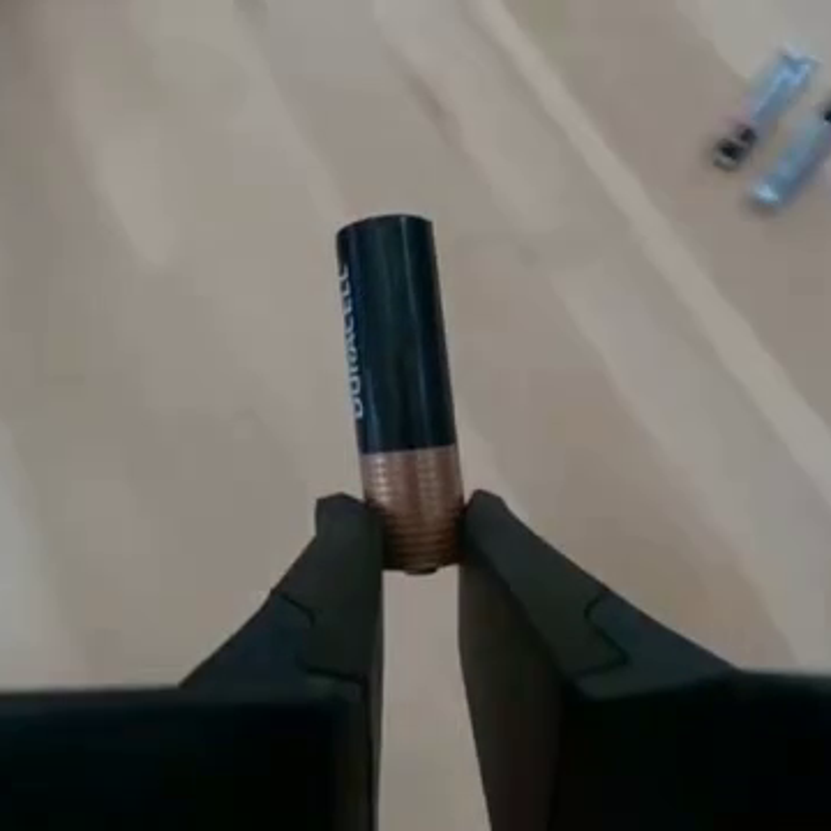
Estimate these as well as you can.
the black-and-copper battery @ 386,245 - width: 0.014 m
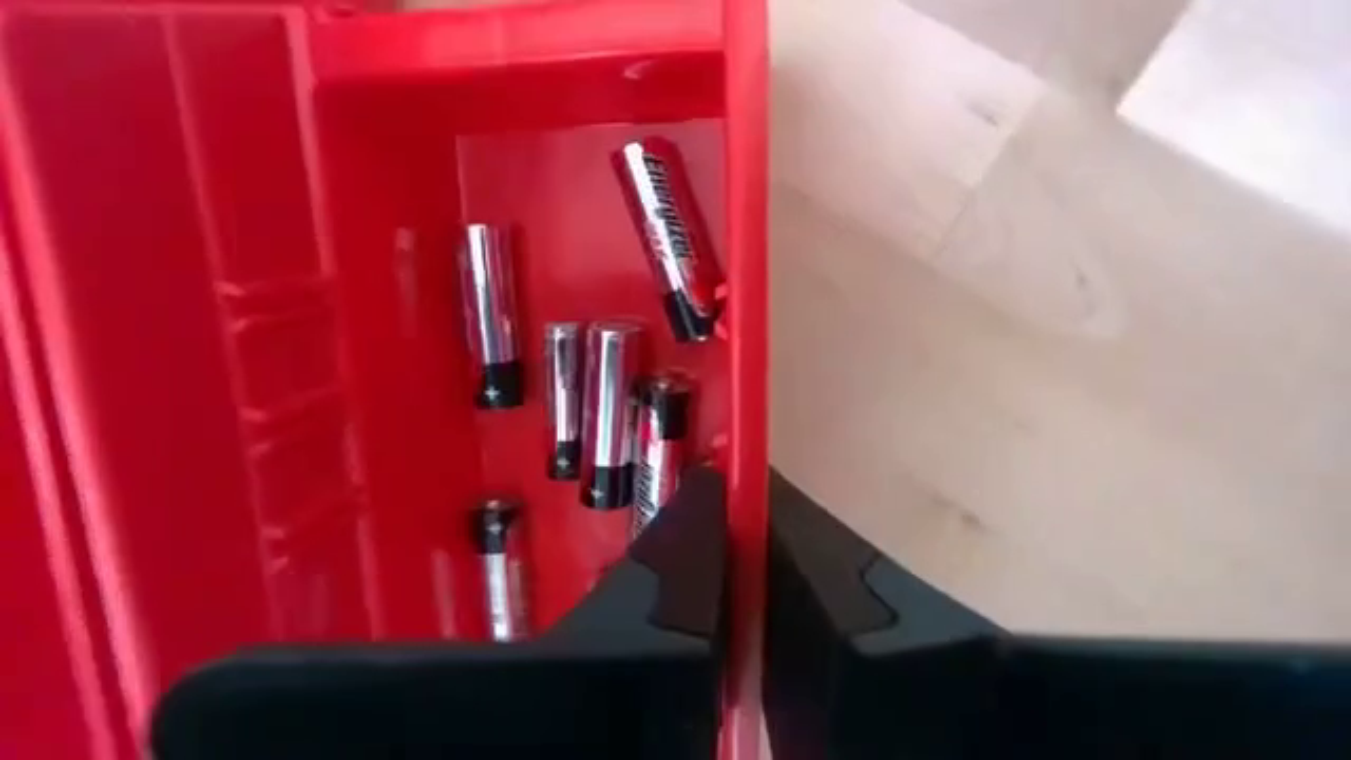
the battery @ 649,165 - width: 0.016 m
